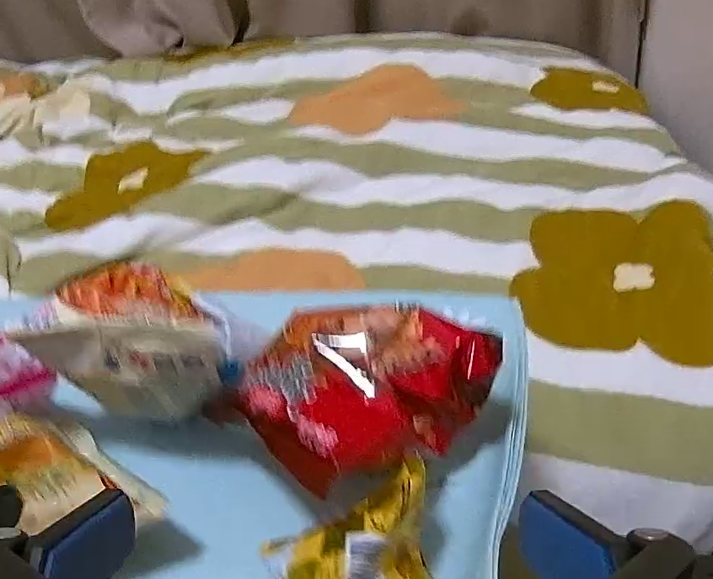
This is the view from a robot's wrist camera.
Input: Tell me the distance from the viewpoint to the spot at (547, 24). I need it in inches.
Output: About 51.1 inches.
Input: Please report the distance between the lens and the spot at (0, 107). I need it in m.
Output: About 1.061 metres.
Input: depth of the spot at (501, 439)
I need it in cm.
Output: About 29.0 centimetres.
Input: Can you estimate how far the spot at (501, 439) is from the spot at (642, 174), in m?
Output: About 0.645 metres.
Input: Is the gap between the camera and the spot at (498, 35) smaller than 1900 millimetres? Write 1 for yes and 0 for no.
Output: 1
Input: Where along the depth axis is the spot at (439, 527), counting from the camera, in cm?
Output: About 26.7 centimetres.
